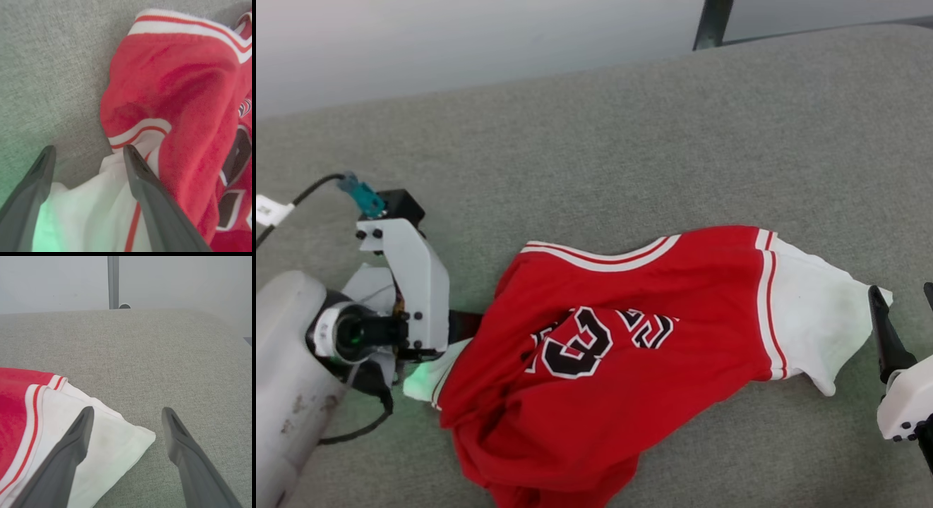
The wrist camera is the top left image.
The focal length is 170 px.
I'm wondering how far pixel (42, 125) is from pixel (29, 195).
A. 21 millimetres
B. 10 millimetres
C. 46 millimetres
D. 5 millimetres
C. 46 millimetres
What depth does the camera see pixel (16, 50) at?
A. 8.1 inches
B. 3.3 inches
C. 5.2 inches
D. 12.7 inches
B. 3.3 inches
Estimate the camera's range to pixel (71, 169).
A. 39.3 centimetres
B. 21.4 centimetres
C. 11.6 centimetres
C. 11.6 centimetres
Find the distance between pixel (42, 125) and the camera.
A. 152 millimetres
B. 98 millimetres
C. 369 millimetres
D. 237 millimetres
B. 98 millimetres
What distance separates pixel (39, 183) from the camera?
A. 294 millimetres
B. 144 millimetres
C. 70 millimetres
C. 70 millimetres
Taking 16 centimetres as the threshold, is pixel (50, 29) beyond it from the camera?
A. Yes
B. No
B. No
